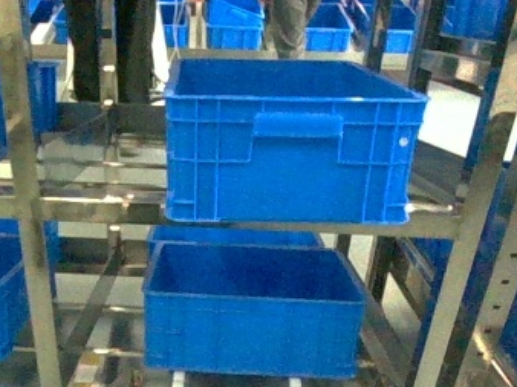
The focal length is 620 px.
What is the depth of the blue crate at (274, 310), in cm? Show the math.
Physical span ≈ 40.6 cm
Endpoints: (146, 306), (363, 314)
Apparent span = √((363 − 146)² + (314 − 306)²) = 217 px
Depth = focal length × physical span / apparent span = 620 × 40.6 / 217 = 116.0 cm
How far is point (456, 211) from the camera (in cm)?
89.7
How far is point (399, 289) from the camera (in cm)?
163.3
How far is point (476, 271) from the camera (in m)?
1.020
